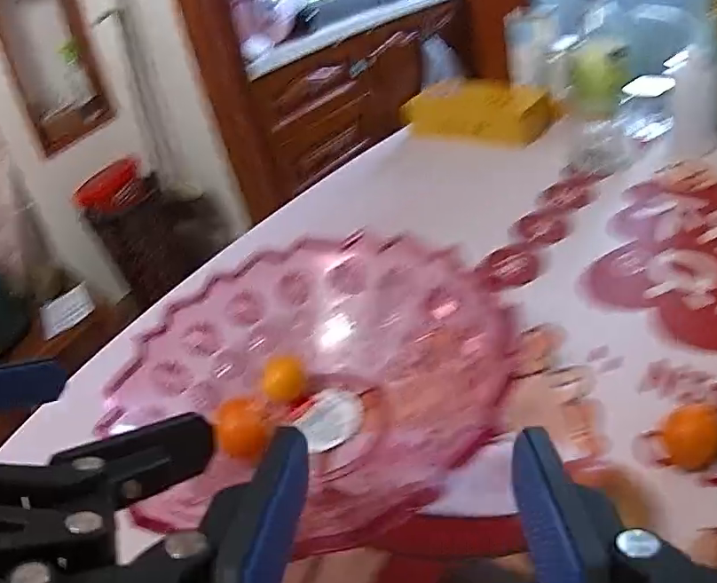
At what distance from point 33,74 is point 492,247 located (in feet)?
5.032

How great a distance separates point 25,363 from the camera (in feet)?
0.609

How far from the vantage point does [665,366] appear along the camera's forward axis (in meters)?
0.336

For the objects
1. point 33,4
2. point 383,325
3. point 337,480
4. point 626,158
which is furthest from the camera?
point 33,4

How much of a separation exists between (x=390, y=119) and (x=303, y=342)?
1584 millimetres

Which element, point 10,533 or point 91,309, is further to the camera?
point 91,309

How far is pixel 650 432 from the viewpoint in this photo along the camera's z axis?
0.984 feet

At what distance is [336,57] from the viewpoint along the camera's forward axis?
160.0 centimetres

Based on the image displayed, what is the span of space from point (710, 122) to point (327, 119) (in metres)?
1.274

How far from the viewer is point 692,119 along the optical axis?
0.537 metres

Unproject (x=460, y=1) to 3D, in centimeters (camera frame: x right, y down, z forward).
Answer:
(40.4, -121.8, 201.1)

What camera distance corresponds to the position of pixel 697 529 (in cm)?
24.0

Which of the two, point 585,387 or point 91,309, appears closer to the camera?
point 585,387

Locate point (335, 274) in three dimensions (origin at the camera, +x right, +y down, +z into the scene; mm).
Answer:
(-18, -13, 434)

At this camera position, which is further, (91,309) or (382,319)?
(91,309)

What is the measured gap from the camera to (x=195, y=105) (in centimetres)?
136.7

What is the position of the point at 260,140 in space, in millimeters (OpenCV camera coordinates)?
(-265, -400, 1392)

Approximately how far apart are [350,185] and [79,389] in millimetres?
392

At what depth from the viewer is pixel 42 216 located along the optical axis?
1.444m

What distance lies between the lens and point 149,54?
1342 millimetres

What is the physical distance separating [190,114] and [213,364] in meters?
1.192

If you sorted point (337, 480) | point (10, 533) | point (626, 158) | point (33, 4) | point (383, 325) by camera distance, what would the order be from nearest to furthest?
1. point (10, 533)
2. point (337, 480)
3. point (383, 325)
4. point (626, 158)
5. point (33, 4)

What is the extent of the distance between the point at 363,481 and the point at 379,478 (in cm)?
1.3
